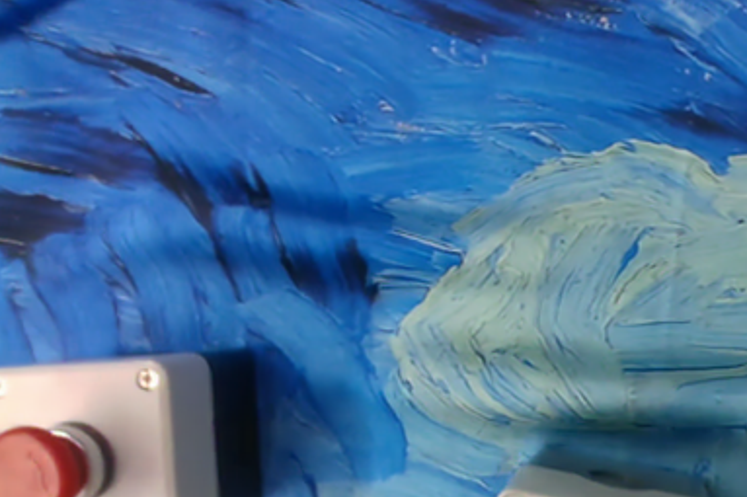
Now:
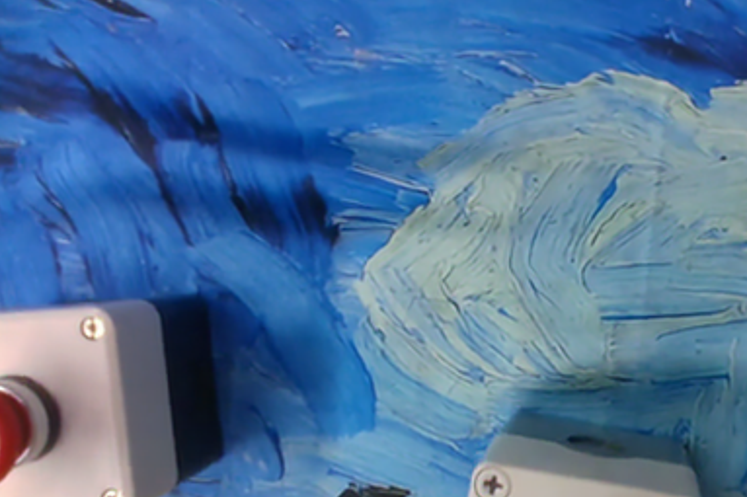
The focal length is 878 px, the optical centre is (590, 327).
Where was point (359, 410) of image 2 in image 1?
[392, 455]
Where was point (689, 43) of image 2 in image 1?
[708, 115]
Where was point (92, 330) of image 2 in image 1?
[147, 381]
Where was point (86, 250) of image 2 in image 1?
[145, 306]
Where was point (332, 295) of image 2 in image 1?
[368, 349]
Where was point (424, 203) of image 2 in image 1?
[457, 264]
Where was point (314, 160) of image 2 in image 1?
[357, 224]
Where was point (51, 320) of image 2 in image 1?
[110, 371]
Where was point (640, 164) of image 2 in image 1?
[661, 227]
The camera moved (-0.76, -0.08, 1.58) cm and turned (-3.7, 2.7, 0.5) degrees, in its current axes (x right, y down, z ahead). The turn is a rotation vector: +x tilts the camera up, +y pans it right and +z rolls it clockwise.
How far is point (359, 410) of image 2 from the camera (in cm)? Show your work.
Match in image 1: (392, 455)
Lens distortion: small
Corrected for the turn = (392, 455) rotated by (3.7, -2.7, -0.5) degrees = (351, 401)
Parallax in y = 401 - 410 = -9 px, too small to triangulate
Depth by eye: about 35.7 cm
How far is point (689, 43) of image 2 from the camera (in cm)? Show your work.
Match in image 1: (708, 115)
Lens distortion: small
Corrected for the turn = (708, 115) rotated by (3.7, -2.7, -0.5) degrees = (666, 54)
Parallax in x = 666 - 689 = -23 px
Pixels from centre = 666 - 590 = 76 px
Depth = (focal length * move right - pixels from centre * move ahead) / parallax = (878 * (-0.76) - 76 * 1.58) / (-23) = (-667.28 - 120.08) / (-23) = -787.36 / (-23) = 34.2 cm
